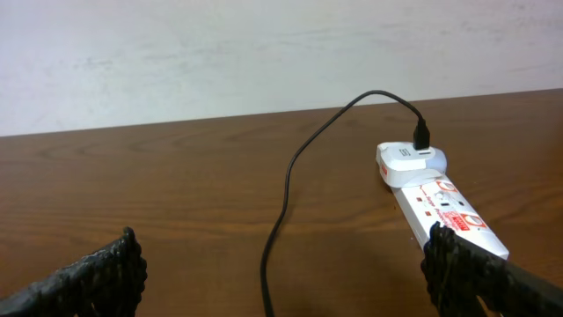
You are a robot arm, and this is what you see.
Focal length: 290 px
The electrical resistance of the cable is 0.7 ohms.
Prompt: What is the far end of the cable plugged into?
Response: It is plugged into the top of a white object with red markings.

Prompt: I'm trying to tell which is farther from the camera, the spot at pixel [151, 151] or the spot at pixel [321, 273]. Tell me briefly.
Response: My answer is the spot at pixel [151, 151].

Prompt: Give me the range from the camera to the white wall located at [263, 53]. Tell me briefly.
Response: 55.2 centimetres from the camera.

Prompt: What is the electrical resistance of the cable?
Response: The cable's electrical resistance is 0.7 ohms.

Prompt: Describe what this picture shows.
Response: A black cable runs across a brown wooden surface to a white object with red printing, with a pale wall behind and dark gripper fingers at the bottom edge.

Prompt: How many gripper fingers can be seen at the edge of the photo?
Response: Two gripper fingers can be seen.

